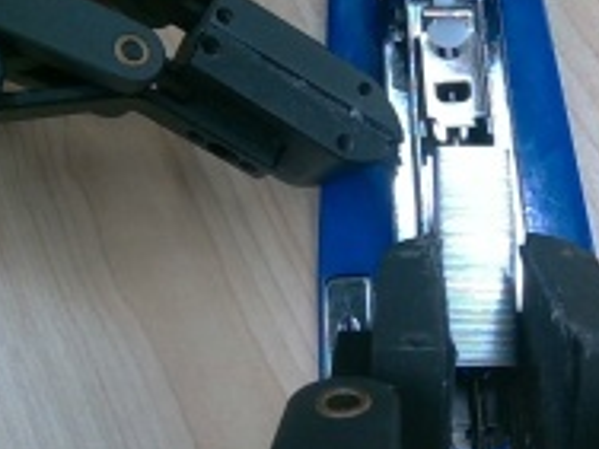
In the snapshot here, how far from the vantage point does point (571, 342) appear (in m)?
0.07

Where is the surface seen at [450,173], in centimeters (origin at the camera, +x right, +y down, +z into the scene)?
(2.2, -0.7, 9.7)

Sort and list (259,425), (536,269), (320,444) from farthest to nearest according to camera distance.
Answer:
(259,425) → (536,269) → (320,444)

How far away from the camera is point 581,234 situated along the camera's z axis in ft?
0.44

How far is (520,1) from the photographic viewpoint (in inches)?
5.97

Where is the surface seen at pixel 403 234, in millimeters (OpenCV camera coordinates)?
(18, 2, 121)

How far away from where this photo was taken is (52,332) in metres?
0.16

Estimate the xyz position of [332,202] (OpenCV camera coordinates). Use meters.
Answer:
(0.007, -0.004, 0.141)

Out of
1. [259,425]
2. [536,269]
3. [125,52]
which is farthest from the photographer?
[259,425]

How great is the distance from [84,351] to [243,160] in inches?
2.34

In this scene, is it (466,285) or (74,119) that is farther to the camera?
(74,119)

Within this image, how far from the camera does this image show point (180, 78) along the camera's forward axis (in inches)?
4.65

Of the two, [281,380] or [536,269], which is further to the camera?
[281,380]

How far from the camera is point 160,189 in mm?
164

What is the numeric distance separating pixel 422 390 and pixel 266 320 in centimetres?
8.4

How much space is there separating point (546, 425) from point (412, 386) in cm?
2.0

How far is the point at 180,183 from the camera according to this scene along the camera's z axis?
0.536 feet

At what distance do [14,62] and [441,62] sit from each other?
0.228ft

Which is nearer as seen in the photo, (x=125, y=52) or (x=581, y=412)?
(x=581, y=412)

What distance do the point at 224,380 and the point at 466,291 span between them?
0.07m

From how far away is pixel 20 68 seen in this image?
0.11m

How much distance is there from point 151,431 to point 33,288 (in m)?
0.04

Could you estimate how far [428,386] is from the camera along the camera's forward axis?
0.223 ft
